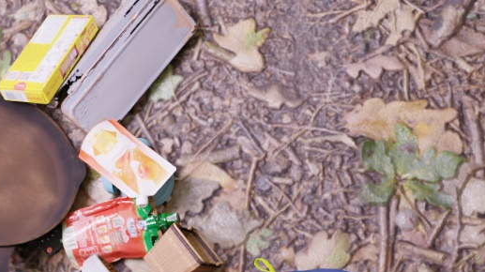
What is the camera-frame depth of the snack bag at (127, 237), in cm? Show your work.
Edge pixels: (60, 240), (179, 219)
Physical size across the line of sight ≈ 15.6 cm
Apparent size = sqrt((179 - 60)^2 + (240 - 219)^2) = 121 px
Focal length ≈ 860 px
Depth = focal length * physical size / apparent size = 860 * 15.6 / 121 = 110.9 cm
